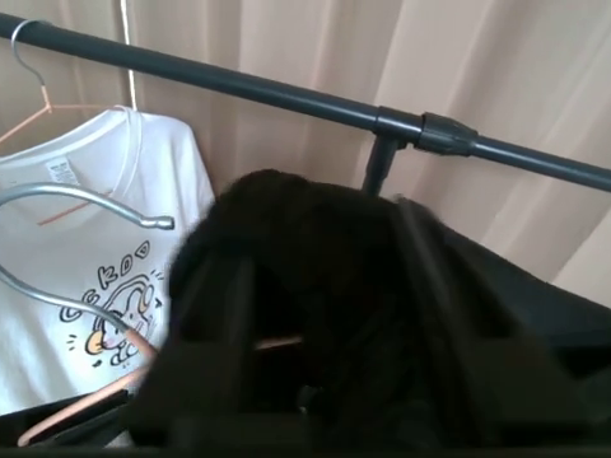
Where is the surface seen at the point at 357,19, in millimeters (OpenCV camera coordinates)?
(67, -276, 544)

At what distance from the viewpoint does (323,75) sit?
60.4 cm

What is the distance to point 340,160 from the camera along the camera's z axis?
0.69 metres

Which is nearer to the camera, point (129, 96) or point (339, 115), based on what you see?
point (339, 115)

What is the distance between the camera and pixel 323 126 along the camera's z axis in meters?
0.66

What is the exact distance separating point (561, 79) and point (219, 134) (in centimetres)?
49.9

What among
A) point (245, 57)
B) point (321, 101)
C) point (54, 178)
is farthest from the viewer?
point (245, 57)

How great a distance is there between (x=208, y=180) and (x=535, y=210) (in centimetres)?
54.6

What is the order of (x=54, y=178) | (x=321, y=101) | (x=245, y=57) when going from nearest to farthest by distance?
(x=321, y=101)
(x=54, y=178)
(x=245, y=57)

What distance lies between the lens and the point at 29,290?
1.687ft

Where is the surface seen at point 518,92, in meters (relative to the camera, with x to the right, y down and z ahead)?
(0.286, -0.184, 0.559)

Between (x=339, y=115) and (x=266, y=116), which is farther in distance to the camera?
(x=266, y=116)

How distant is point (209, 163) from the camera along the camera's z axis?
2.373 ft

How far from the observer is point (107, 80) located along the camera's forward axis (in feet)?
2.12

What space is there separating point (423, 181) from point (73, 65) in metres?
0.60

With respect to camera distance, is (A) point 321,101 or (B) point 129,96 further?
(B) point 129,96

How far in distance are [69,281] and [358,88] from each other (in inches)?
19.30

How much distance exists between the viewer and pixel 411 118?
14.46 inches

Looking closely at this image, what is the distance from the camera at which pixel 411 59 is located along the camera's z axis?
1.842 feet

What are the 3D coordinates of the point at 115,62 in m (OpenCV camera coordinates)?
(-0.188, -0.164, 0.402)

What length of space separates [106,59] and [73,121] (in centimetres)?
12.4

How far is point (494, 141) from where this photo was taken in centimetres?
36.5

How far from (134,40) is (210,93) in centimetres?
13.5
